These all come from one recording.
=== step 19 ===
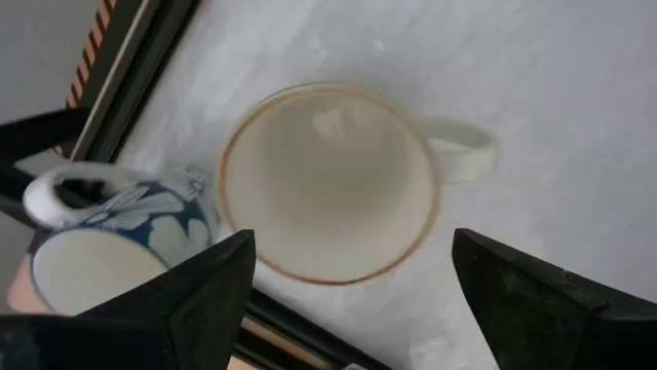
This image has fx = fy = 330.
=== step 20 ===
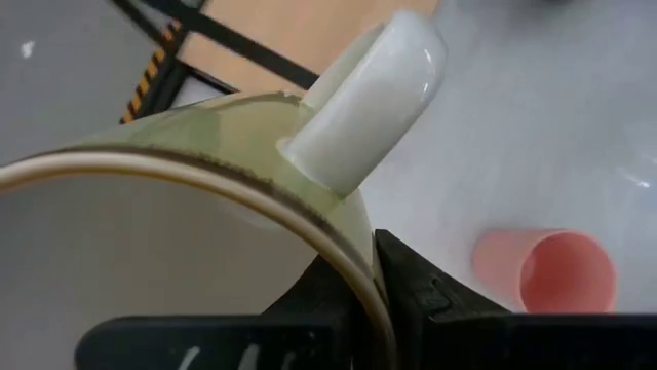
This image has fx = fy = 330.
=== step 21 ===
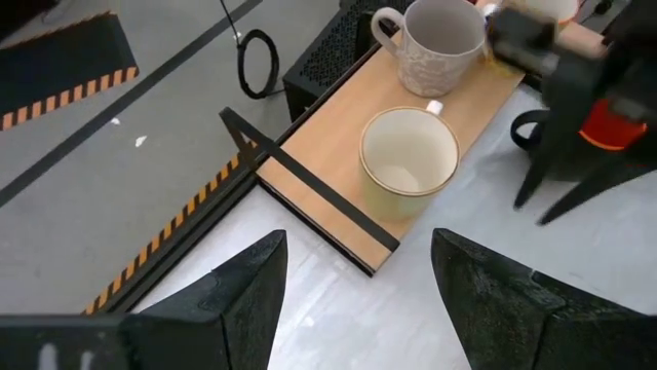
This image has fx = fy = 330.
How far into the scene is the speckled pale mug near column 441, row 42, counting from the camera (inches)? 17.6in
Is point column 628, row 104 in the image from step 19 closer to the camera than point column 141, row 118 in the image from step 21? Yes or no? Yes
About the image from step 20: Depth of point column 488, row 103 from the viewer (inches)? 14.8in
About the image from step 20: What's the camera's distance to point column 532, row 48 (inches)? 15.0in
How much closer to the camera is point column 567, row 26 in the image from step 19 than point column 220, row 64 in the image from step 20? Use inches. 3.9in
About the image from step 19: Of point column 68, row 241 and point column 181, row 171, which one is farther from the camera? Point column 181, row 171
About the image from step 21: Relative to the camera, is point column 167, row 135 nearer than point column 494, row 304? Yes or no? No
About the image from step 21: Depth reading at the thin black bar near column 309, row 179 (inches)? 11.2in
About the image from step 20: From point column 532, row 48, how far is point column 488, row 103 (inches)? 3.3in
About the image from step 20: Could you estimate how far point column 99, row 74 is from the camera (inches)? 13.8in
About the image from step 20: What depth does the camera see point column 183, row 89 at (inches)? 13.9in
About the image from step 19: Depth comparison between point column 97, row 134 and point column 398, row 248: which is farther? Point column 97, row 134
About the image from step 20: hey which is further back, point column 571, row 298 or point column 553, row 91 Point column 553, row 91
